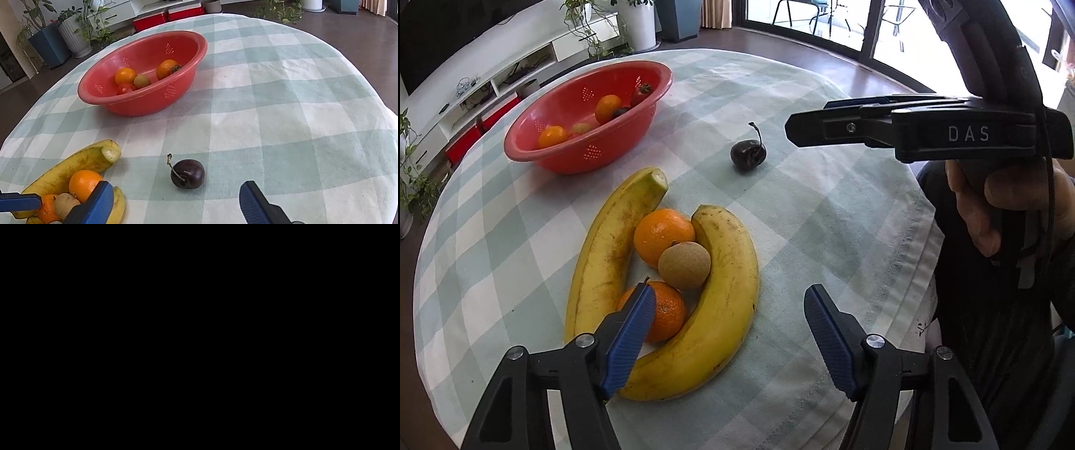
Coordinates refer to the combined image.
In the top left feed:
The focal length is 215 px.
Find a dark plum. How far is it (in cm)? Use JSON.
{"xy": [187, 172], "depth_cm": 17.7}
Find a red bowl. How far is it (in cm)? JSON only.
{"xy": [139, 103], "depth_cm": 24.1}
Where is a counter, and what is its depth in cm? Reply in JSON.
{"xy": [296, 113], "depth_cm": 20.5}
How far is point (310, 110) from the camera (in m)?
0.201
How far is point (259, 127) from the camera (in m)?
0.209
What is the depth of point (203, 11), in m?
1.877
